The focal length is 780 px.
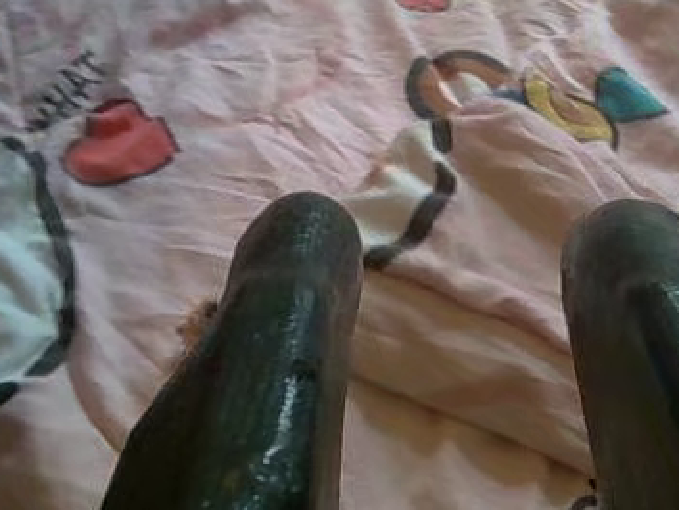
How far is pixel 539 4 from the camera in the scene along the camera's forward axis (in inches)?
22.03

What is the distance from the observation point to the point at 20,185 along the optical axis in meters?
0.433

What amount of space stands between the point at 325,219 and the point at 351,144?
37.8 cm

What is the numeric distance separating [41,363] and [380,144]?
0.224 meters

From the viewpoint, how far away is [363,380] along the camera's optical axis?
0.339 metres

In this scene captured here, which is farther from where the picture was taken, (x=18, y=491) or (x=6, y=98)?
(x=6, y=98)

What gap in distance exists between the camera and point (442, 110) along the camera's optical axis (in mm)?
495

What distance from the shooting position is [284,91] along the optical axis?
504 millimetres

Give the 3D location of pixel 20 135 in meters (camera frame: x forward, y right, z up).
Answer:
(0.455, -0.183, 0.069)

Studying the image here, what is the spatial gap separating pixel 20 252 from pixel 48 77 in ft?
0.432

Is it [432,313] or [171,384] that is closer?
[171,384]

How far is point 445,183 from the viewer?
0.361 m

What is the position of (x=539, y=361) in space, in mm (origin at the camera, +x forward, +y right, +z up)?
(321, 83, -44)

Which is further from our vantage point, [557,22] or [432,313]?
[557,22]

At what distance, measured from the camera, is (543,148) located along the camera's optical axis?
361 mm

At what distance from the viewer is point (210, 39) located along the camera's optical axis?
526mm

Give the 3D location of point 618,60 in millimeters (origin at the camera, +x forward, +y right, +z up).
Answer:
(483, 181, 126)

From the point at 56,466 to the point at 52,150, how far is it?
19.1cm

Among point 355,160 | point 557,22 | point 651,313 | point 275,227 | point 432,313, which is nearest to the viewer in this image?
point 651,313

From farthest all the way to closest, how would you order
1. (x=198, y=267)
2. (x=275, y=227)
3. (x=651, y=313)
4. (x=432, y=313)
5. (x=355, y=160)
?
(x=355, y=160), (x=198, y=267), (x=432, y=313), (x=275, y=227), (x=651, y=313)

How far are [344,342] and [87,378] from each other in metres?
0.307

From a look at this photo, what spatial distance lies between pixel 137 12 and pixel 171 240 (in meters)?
0.185

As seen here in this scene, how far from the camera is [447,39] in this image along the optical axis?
0.541m
